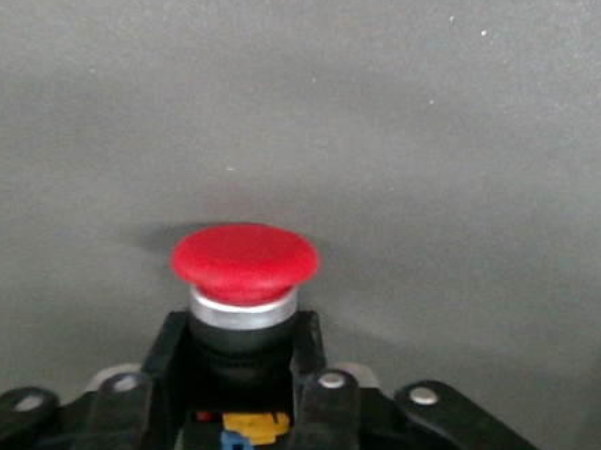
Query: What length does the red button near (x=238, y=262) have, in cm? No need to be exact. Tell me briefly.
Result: At its longest, the red button near (x=238, y=262) measures roughly 4 cm.
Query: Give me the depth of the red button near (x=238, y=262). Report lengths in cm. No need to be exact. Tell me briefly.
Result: Seen from the camera, the red button near (x=238, y=262) lies at a depth of 14 cm.
